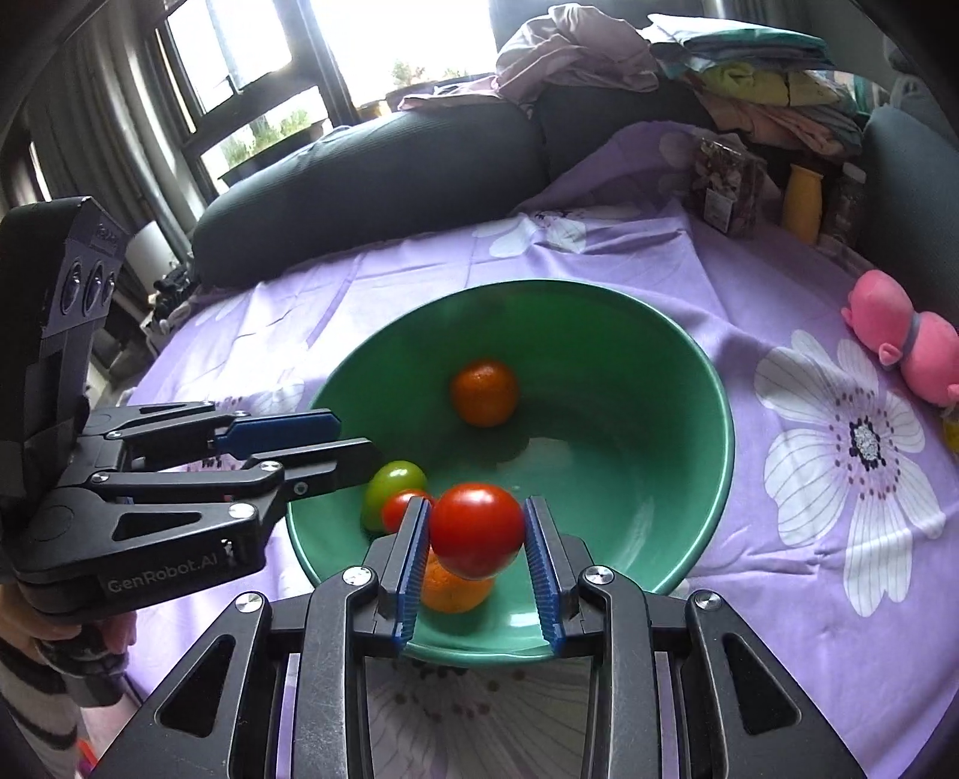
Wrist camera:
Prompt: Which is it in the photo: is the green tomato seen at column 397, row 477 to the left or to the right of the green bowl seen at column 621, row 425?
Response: Left

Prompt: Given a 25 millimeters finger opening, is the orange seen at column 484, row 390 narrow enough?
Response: No

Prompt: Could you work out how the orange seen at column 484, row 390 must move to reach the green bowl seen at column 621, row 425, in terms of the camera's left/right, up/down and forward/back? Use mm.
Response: Right: 80 millimeters, down: 21 millimeters, back: 16 millimeters

